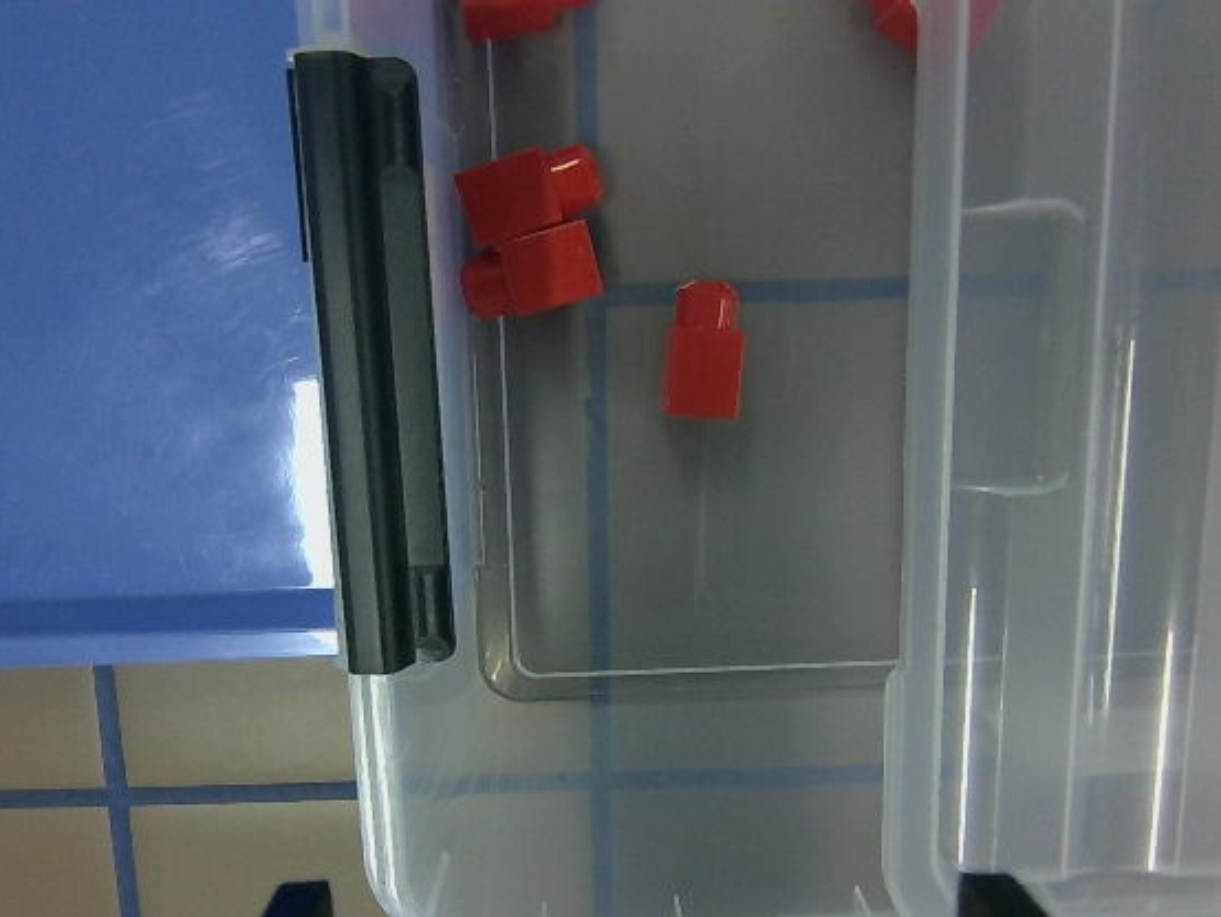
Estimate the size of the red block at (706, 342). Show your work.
Actual size ~ 5.9 cm
Edge pixels: (700, 418), (711, 280)
Apparent size = sqrt((711 - 700)**2 + (418 - 280)**2) = 138 px
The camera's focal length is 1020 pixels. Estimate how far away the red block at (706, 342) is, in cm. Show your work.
Depth = focal length * actual size / apparent size = 1020 * 5.9 / 138 = 43.6 cm
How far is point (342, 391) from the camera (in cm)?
29.4
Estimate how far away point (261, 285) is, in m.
0.458
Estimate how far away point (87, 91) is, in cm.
44.0
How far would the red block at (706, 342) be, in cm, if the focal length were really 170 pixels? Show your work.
Depth = focal length * actual size / apparent size = 170 * 5.9 / 138 = 7.3 cm
